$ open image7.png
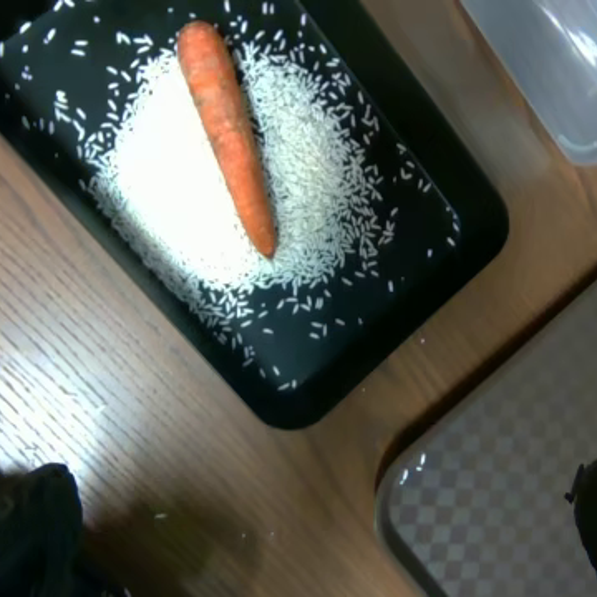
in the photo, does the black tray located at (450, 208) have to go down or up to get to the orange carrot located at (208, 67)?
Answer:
up
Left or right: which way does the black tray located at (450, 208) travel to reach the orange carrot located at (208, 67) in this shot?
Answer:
left
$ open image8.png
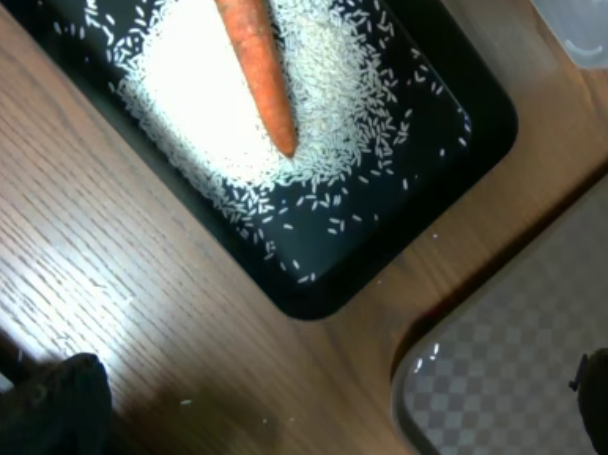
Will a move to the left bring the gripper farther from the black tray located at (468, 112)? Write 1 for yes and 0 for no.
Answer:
1
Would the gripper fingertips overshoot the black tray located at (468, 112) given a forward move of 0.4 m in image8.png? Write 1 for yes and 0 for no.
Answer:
1
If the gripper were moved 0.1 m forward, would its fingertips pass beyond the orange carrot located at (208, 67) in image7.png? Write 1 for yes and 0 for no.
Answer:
0
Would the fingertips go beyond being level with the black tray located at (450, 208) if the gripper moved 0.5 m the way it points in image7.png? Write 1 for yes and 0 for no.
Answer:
1
